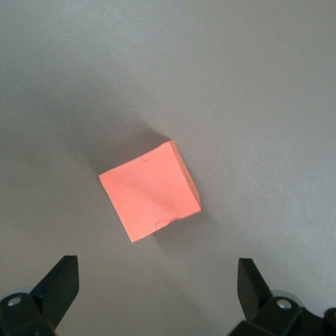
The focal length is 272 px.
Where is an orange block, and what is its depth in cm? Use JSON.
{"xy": [150, 199], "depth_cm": 20.4}
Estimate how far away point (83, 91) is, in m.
0.26
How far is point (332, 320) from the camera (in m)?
0.09
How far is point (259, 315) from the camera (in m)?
0.10
